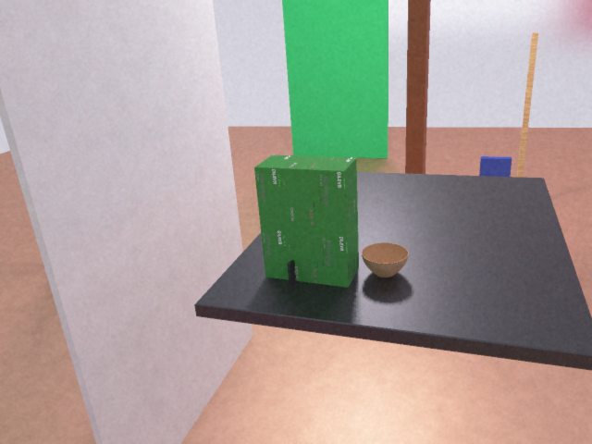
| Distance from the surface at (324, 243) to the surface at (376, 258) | 149 mm |
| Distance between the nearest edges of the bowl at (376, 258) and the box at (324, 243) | 10 mm |
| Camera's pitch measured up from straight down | 67° |
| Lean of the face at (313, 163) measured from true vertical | 90° |
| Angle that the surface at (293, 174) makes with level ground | 89° |
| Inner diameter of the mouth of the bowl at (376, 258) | 91 mm |
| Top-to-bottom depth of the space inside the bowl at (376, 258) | 38 mm |
